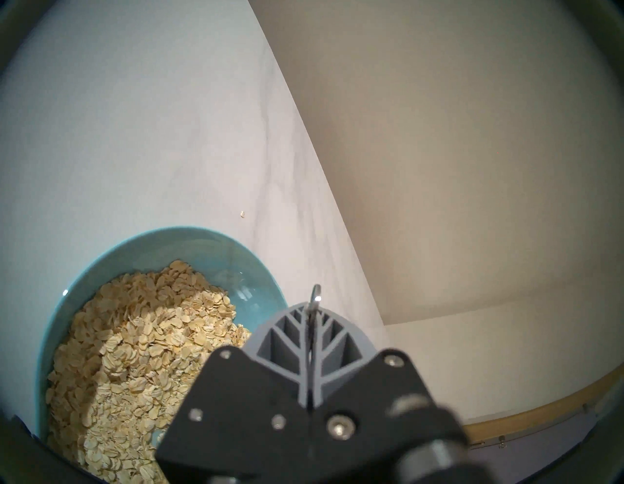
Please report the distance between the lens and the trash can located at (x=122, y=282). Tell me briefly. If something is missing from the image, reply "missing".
missing
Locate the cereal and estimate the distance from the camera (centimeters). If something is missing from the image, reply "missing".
(x=134, y=338), 11.9 centimeters
